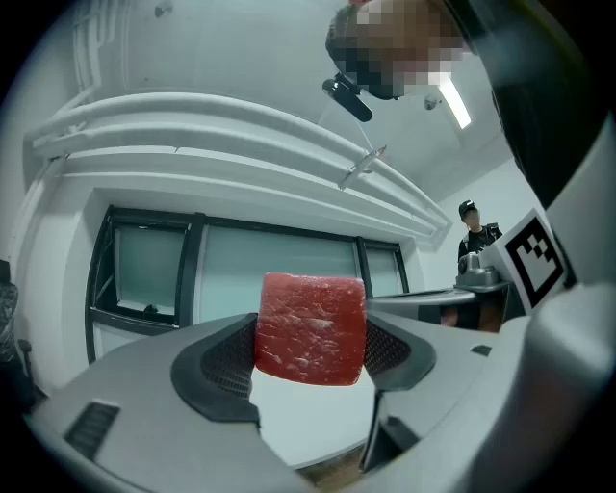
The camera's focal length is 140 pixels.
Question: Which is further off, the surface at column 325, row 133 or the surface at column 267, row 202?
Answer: surface at column 267, row 202

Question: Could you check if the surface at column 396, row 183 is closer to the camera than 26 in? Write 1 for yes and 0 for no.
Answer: 0

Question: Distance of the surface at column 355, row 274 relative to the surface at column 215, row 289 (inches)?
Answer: 52.8

